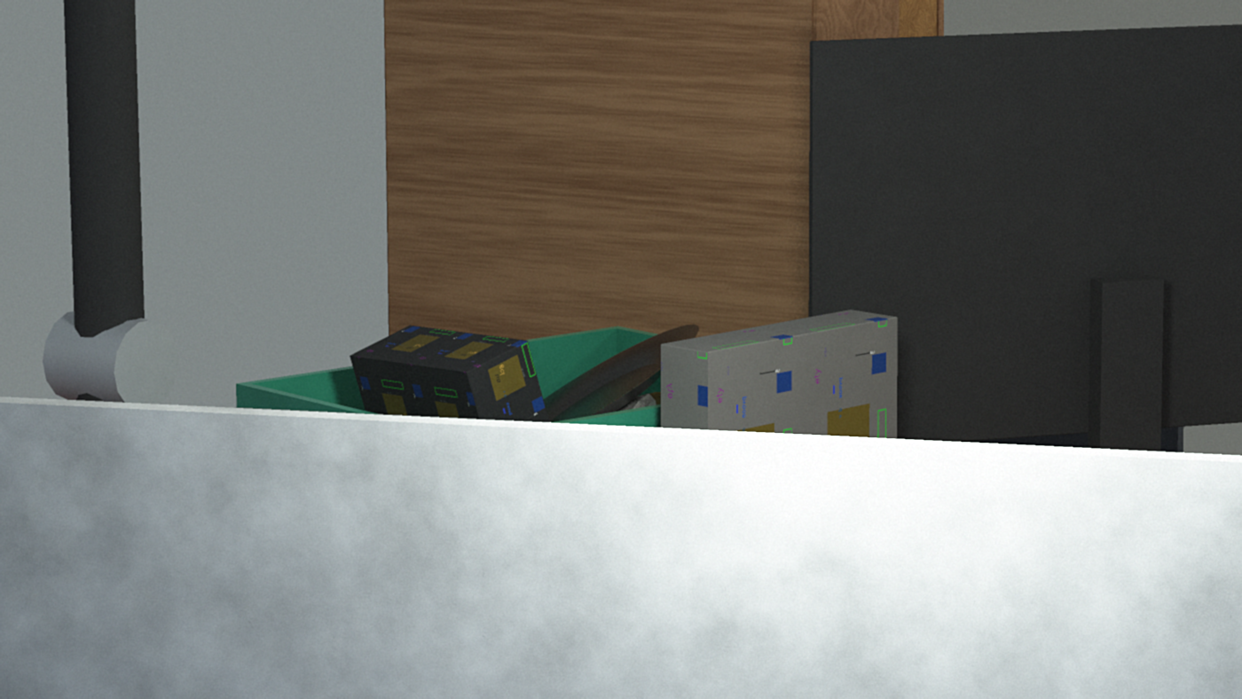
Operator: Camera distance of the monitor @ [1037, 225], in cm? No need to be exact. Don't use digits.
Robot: Three hundred fifty-nine centimetres.
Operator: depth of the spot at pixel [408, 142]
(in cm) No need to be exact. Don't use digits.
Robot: Three hundred ninety-eight centimetres.
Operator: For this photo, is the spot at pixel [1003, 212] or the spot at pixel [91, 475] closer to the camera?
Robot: The spot at pixel [91, 475].
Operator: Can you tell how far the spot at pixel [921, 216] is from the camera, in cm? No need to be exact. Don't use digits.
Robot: Three hundred fifty-six centimetres.
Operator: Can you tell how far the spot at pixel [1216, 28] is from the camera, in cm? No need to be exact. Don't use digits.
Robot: Three hundred sixty-one centimetres.
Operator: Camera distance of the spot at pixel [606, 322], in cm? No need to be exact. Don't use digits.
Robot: Three hundred ninety-one centimetres.
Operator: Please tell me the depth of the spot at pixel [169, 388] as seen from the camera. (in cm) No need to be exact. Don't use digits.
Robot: Three hundred seventy-three centimetres.
